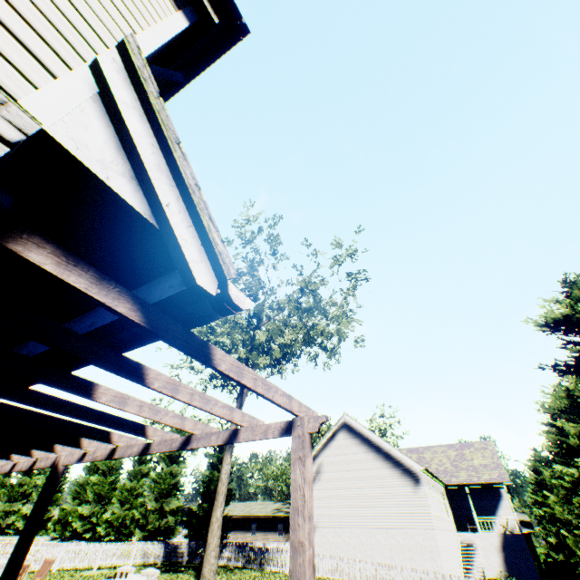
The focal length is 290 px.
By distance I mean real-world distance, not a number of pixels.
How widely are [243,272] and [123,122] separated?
62.8ft

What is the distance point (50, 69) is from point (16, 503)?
67763 millimetres

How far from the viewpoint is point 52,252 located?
1.51m

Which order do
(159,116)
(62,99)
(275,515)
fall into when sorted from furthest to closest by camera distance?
1. (275,515)
2. (159,116)
3. (62,99)

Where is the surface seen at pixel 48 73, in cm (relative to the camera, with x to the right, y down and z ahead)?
(-125, -112, 150)

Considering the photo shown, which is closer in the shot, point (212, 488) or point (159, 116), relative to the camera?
point (159, 116)

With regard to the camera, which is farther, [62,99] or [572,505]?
[572,505]

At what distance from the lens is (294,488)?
2.79 meters

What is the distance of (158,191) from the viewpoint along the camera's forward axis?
178cm

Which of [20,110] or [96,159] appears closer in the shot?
[20,110]

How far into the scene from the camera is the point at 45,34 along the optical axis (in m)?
1.56

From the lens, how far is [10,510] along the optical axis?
43875 mm

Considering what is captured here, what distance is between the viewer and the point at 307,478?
9.26 feet

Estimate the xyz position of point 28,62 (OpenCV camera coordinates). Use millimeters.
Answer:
(-1282, -1118, 1422)

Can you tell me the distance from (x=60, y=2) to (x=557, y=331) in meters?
16.8

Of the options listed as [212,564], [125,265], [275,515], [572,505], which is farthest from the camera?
[275,515]

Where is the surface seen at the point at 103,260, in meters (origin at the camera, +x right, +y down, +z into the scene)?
(-1.32, -0.21, 2.05)

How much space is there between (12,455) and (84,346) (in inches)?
232

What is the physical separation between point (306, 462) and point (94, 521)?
4808 centimetres

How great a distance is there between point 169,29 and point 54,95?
194 centimetres

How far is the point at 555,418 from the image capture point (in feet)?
60.7

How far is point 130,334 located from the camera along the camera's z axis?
2371 millimetres

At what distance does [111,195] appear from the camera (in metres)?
1.65
